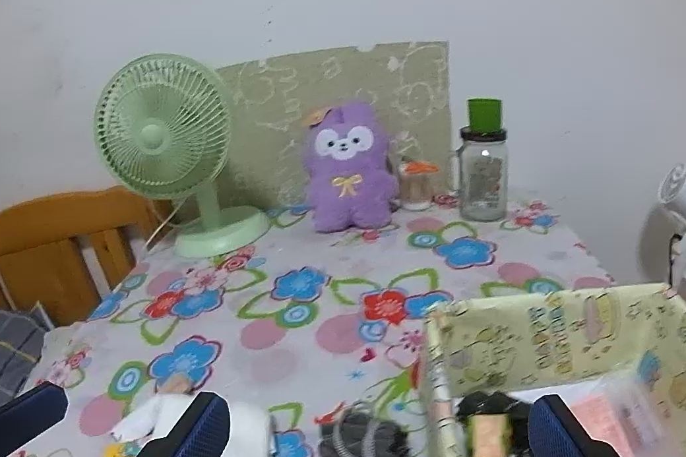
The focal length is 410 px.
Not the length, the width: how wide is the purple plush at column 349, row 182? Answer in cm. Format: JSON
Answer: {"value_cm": 12.6}
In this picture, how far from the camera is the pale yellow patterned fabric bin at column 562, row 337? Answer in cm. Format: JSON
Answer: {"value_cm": 27.3}
